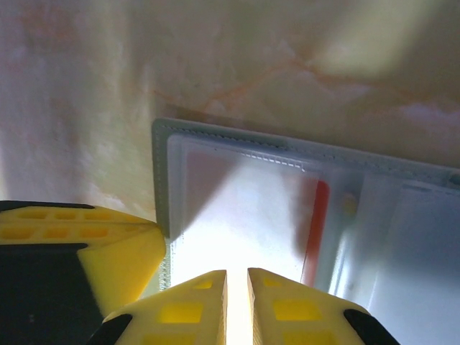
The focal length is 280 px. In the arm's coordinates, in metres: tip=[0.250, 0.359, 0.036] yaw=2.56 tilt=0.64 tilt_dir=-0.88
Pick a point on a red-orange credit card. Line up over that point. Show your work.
Red-orange credit card: pixel (316, 223)
Going straight down, the gripper lands at: (258, 263)
Error right in the picture ≈ 0.021 m
Error up in the picture ≈ 0.021 m
Picture right, in the arm's axes = (cos(yaw), sin(yaw)) = (cos(2.56), sin(2.56)) = (-0.836, 0.549)
Picture up, in the arm's axes = (-sin(yaw), cos(yaw)) = (-0.549, -0.836)
Move = error right × picture right + error up × picture up = 0.021 × (-0.836, 0.549) + 0.021 × (-0.549, -0.836) = (-0.029, -0.006) m
Goal = tip + move = (0.250, 0.359) + (-0.029, -0.006) = (0.221, 0.353) m
Length of the move = √((-0.029)² + (-0.006)²) = 0.030 m
Lined up before the move (within 0.02 m)? 0.030 ≥ 0.02, so no
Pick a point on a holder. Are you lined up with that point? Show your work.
Holder: pixel (237, 144)
Going straight down, the gripper lands at: (258, 263)
Error right in the picture ≈ -0.009 m
Error up in the picture ≈ 0.044 m
Picture right, in the arm's axes = (cos(yaw), sin(yaw)) = (cos(2.56), sin(2.56)) = (-0.836, 0.549)
Picture up, in the arm's axes = (-sin(yaw), cos(yaw)) = (-0.549, -0.836)
Move = error right × picture right + error up × picture up = -0.009 × (-0.836, 0.549) + 0.044 × (-0.549, -0.836) = (-0.017, -0.042) m
Goal = tip + move = (0.250, 0.359) + (-0.017, -0.042) = (0.233, 0.317) m
Length of the move = √((-0.017)² + (-0.042)²) = 0.045 m
Lined up (within 0.02 m)? 0.045 ≥ 0.02, so no
